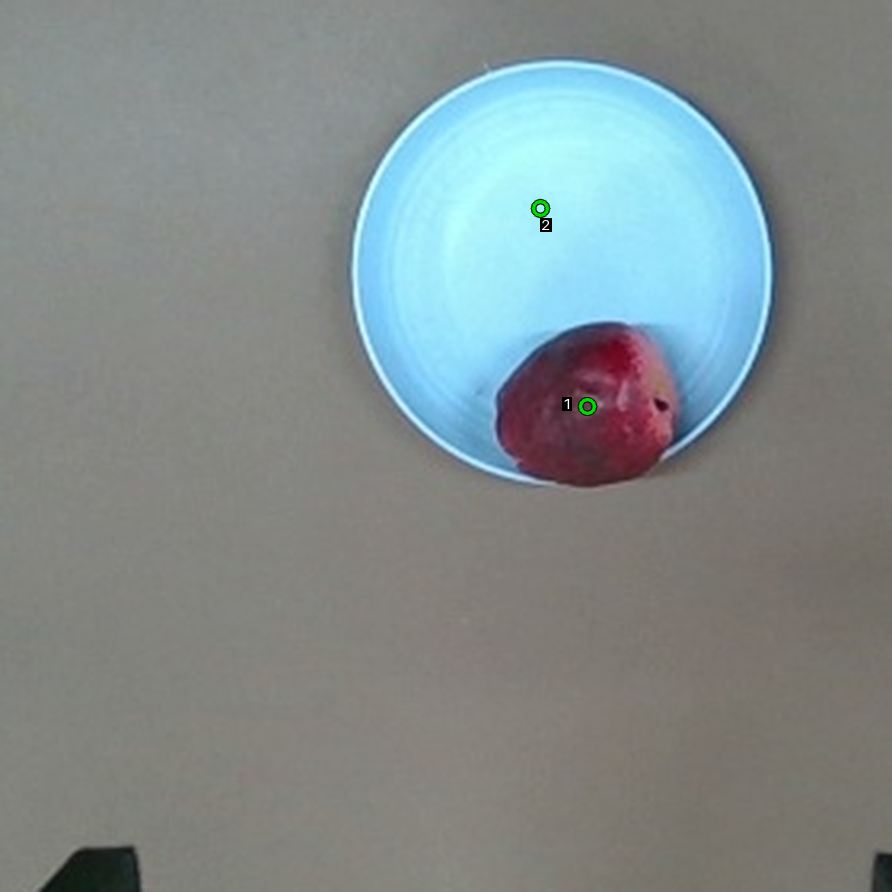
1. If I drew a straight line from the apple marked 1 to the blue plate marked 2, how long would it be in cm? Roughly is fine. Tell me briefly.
Just about 11 cm.
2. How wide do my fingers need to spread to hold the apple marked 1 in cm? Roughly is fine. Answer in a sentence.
That'd be about 9 cm.
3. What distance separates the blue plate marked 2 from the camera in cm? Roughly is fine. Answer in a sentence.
I'd say 59 cm.
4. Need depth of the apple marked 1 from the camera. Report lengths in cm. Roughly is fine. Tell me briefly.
Somewhere near 56 cm.
